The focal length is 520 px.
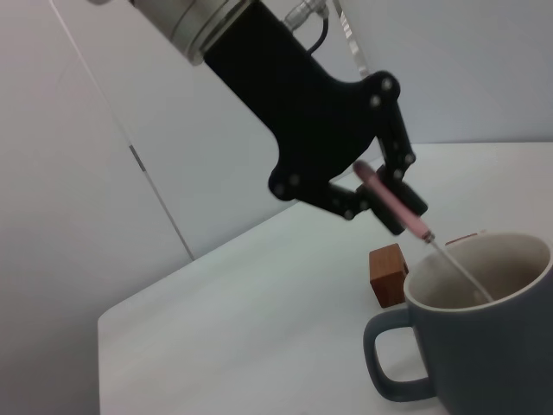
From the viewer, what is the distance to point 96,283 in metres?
0.836

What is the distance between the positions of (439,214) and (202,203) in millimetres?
417

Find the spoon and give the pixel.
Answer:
(393,199)

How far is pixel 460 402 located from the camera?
0.294 metres

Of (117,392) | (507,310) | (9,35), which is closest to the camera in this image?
(507,310)

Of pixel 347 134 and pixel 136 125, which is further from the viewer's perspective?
pixel 136 125

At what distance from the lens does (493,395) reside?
276mm

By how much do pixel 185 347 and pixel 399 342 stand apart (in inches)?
10.10

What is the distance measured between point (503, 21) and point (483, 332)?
0.494 metres

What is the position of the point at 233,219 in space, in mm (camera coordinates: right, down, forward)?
(-84, 18, 899)

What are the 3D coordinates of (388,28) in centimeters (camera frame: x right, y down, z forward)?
(16.7, -28.4, 83.3)

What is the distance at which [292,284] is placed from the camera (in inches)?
23.76

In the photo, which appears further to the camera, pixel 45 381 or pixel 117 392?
pixel 45 381

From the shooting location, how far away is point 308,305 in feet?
1.765

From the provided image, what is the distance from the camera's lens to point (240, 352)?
1.674 feet

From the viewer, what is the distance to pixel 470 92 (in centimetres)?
74.5

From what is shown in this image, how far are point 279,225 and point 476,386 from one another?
580mm

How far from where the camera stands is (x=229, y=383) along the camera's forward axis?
1.531 ft
